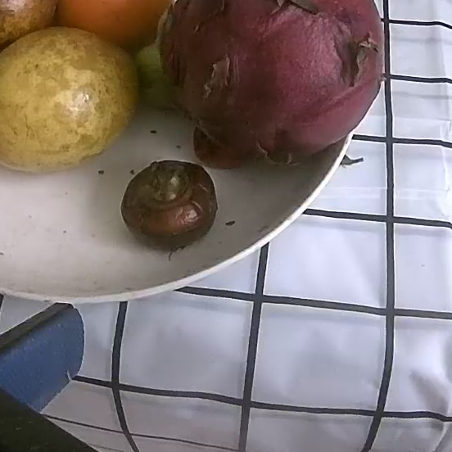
[request] Which has the shorter real-world length, the small dark brown fruit at (169,204) or the yellow pear-like fruit at (55,100)?
[reply] small dark brown fruit
[request] To get the white floral plate at (49,247) onto the dark red dragon fruit at (274,51), is the required image direction down or up?
[reply] up
[request] In relation to the dark red dragon fruit at (274,51), is the white floral plate at (49,247) right or left in the image?
[reply] left
[request] With the yellow pear-like fruit at (55,100) as the fixed target, is the white floral plate at (49,247) moved down or up in the image?
[reply] up
[request] Someone wants to drag the small dark brown fruit at (169,204) to the white floral plate at (49,247). Do they drag it right or left in the picture?
[reply] left
[request] Against the yellow pear-like fruit at (55,100), is the small dark brown fruit at (169,204) positioned right or left in this shot?
[reply] right
[request] Considering only the image's vertical axis, to reach the small dark brown fruit at (169,204), which way does the dark red dragon fruit at (274,51) need to move?
[reply] down
